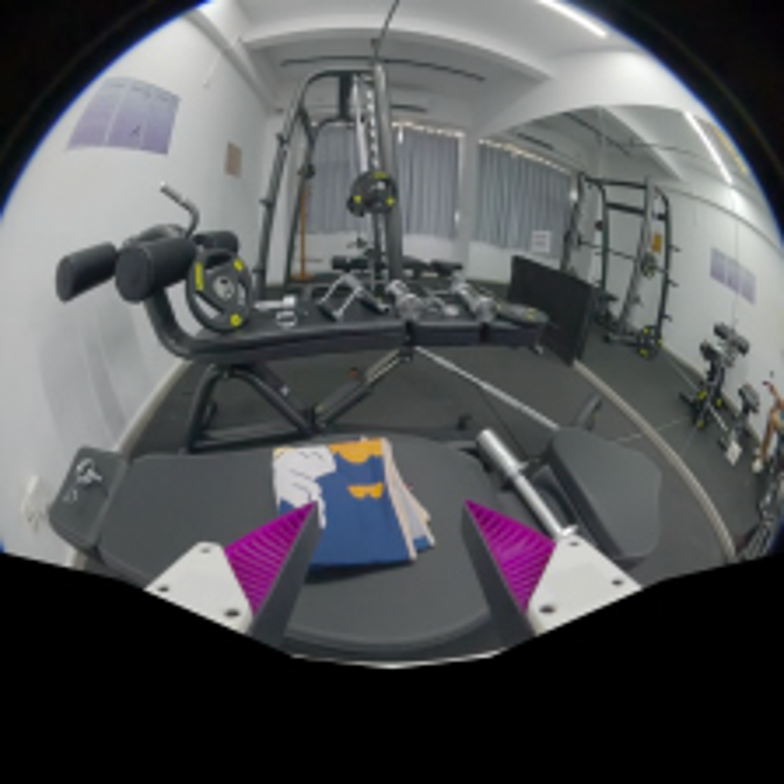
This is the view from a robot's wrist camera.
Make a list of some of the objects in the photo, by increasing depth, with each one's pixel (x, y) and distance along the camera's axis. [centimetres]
- black weight bench: [148, 512], 33.5 cm
- folded blue towel: [369, 516], 38.4 cm
- black weight bench: [159, 260], 48.9 cm
- black weight plate: [218, 285], 75.0 cm
- black foam roller pad: [208, 239], 78.2 cm
- wall poster: [540, 239], 244.1 cm
- gray curtain: [428, 166], 369.5 cm
- gray curtain: [519, 197], 411.0 cm

